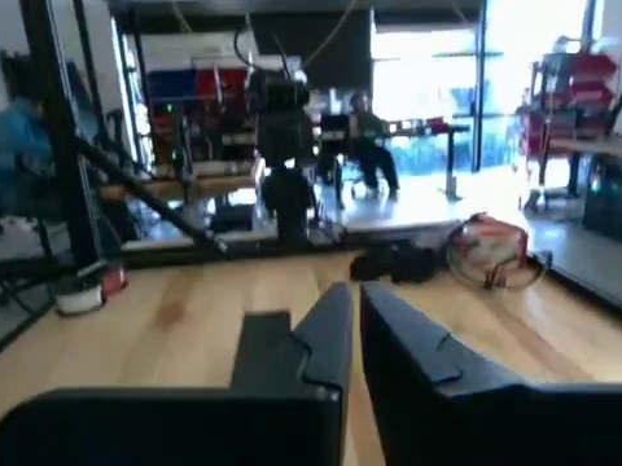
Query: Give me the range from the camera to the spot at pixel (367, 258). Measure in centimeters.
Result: around 60.8 centimeters
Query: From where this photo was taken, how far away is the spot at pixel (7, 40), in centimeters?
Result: around 304.3 centimeters
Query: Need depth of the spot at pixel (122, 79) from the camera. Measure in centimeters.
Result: around 262.6 centimeters
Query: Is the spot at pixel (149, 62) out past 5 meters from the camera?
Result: nope
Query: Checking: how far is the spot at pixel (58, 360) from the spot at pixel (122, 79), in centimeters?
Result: around 257.4 centimeters
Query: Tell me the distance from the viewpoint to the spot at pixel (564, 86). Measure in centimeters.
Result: around 303.4 centimeters
